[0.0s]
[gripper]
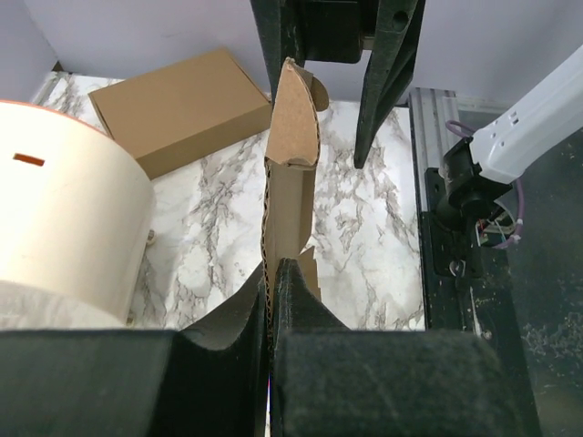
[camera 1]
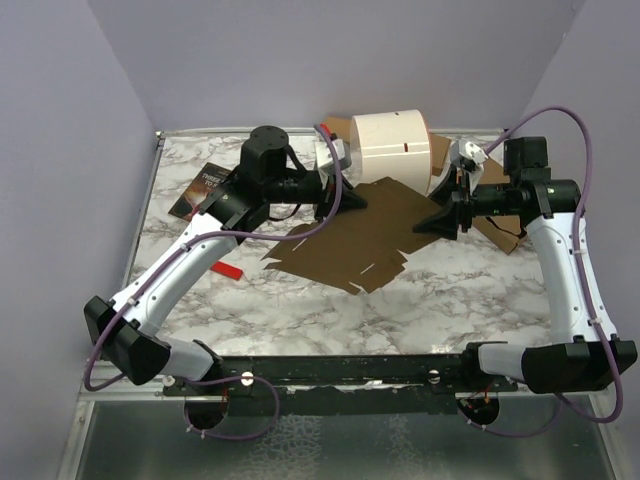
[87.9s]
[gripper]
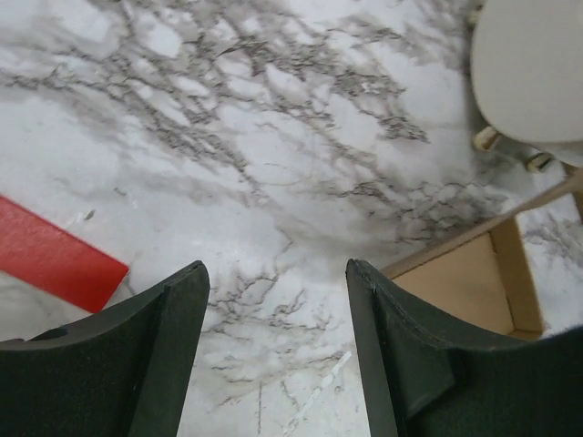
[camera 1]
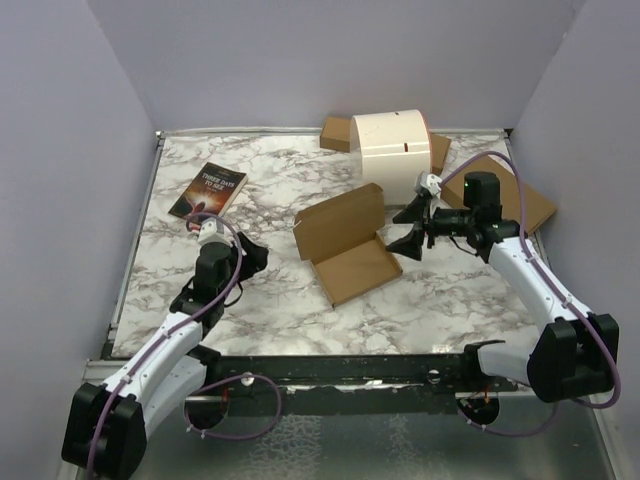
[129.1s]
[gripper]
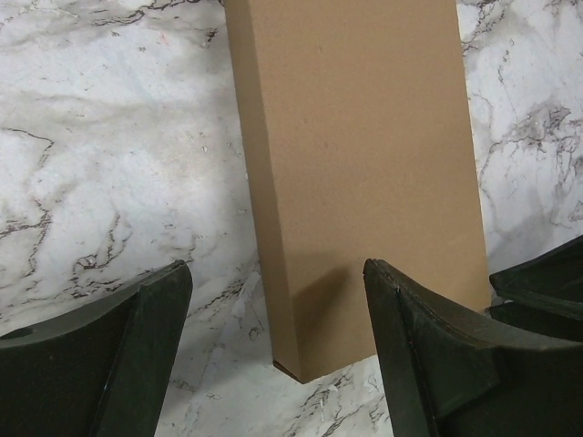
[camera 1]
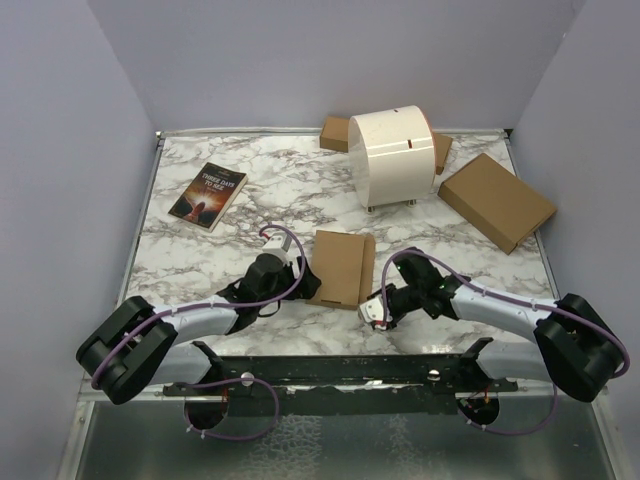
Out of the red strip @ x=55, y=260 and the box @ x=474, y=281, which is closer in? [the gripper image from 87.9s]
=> The red strip.
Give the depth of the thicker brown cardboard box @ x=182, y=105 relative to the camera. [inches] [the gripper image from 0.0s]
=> 23.7 inches.
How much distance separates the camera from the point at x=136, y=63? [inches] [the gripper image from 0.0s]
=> 29.3 inches.
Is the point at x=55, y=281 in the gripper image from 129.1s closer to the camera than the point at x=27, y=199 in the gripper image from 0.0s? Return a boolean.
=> True
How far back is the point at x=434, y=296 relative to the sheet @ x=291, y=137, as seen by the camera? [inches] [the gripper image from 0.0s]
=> 15.7 inches.
